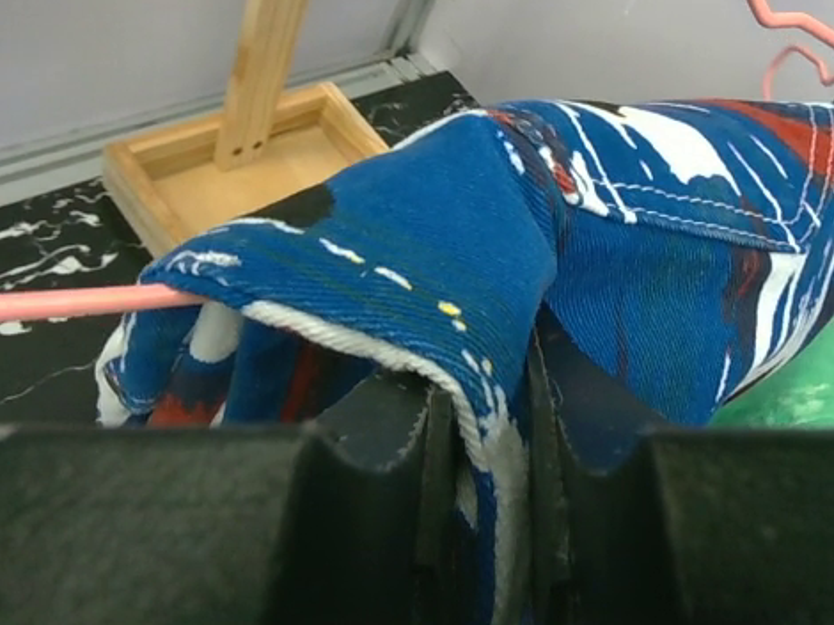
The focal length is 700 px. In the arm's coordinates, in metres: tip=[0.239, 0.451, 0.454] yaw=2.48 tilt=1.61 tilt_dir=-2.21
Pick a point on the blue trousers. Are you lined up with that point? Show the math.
Blue trousers: at (636, 229)
Going straight down, the gripper lands at: (492, 307)
Error right in the picture ≈ 0.022 m
Error up in the picture ≈ 0.009 m
Picture right, in the arm's axes = (cos(yaw), sin(yaw)) = (cos(2.48), sin(2.48)) = (-0.789, 0.614)
Picture up, in the arm's axes = (-sin(yaw), cos(yaw)) = (-0.614, -0.789)
Move = error right × picture right + error up × picture up = 0.022 × (-0.789, 0.614) + 0.009 × (-0.614, -0.789) = (-0.023, 0.006) m
New position = tip + move = (0.239, 0.451) + (-0.023, 0.006) = (0.216, 0.457) m
Length of the move = √((-0.023)² + 0.006²) = 0.024 m
Lined up (within 0.02 m)? 0.024 ≥ 0.02, so no
